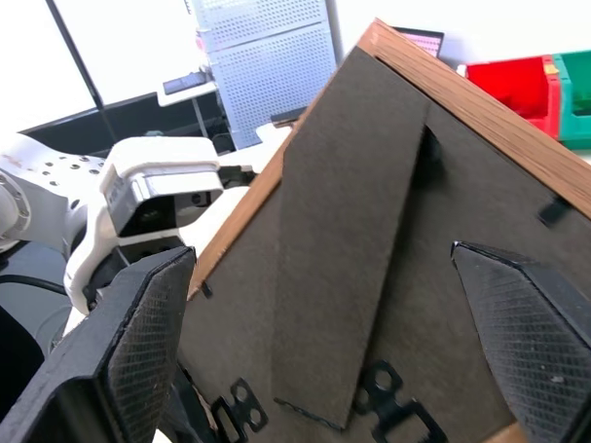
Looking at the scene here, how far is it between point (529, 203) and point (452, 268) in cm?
2.8

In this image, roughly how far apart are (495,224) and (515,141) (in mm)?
25

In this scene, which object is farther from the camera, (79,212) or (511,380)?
(79,212)

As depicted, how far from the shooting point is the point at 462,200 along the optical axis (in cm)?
11.8

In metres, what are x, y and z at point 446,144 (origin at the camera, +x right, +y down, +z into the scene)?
(0.048, -0.024, 0.123)

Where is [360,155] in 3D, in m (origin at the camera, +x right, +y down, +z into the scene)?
(0.022, -0.023, 0.133)

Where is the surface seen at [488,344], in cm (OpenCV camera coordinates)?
(4.4, 2.8, 8.9)

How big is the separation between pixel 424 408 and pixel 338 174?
3.23 inches

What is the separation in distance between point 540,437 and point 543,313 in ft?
0.074

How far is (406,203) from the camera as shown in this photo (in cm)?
12.6

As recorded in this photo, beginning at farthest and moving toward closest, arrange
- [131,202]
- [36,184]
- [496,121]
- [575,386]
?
[36,184] > [131,202] > [496,121] > [575,386]

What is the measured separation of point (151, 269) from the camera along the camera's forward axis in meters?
0.080

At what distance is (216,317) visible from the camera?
181 mm

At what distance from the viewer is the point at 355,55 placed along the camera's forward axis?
137 millimetres

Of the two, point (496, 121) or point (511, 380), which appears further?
point (496, 121)

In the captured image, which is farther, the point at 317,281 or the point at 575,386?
the point at 317,281

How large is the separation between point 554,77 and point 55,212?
0.581 m

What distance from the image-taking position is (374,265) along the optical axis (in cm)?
12.9

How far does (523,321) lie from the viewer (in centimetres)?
7.6

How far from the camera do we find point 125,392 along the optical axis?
0.205 ft

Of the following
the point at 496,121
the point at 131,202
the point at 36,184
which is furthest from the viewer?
the point at 36,184

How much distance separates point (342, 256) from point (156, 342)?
77 mm

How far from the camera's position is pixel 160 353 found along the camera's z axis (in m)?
0.076
